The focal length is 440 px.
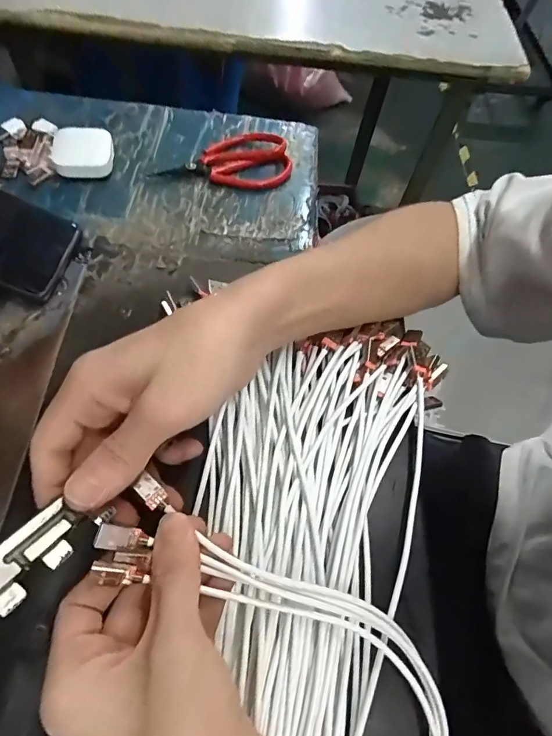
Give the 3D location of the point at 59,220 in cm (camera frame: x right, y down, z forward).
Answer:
(-17.8, -12.2, 36.0)

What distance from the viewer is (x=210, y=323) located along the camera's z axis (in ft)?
0.718

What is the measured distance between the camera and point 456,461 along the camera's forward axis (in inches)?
19.36

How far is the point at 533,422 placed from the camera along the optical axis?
0.958m

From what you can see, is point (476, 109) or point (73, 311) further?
point (476, 109)

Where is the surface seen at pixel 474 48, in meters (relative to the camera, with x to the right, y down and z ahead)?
(0.305, -0.491, 0.672)

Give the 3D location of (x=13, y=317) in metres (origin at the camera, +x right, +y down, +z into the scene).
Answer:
(-0.192, -0.037, 0.320)

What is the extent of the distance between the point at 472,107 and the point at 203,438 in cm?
185.8

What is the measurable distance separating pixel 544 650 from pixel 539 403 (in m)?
0.664

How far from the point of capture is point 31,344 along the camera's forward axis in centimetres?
31.2

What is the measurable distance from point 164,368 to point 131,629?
0.417 ft

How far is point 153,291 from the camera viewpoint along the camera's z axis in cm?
34.5

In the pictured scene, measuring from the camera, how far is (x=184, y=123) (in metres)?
0.436

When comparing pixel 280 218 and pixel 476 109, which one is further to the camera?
pixel 476 109

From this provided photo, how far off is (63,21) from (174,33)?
5.97 inches

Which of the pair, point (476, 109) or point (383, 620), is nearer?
point (383, 620)

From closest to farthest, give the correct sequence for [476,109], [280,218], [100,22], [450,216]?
[450,216] → [280,218] → [100,22] → [476,109]

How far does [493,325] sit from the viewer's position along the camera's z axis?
1.186 ft

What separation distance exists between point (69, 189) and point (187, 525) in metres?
0.313

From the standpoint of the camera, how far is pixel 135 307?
1.107 feet

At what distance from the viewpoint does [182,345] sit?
0.210 m

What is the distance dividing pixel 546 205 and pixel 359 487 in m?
0.212

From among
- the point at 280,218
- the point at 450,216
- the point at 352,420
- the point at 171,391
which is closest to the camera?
the point at 171,391
